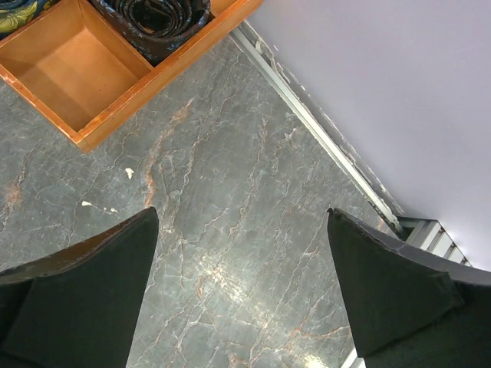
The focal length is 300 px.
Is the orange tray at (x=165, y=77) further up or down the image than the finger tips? Up.
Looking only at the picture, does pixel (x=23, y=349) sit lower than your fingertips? Yes.
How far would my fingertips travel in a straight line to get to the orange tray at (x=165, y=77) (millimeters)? 192 mm.
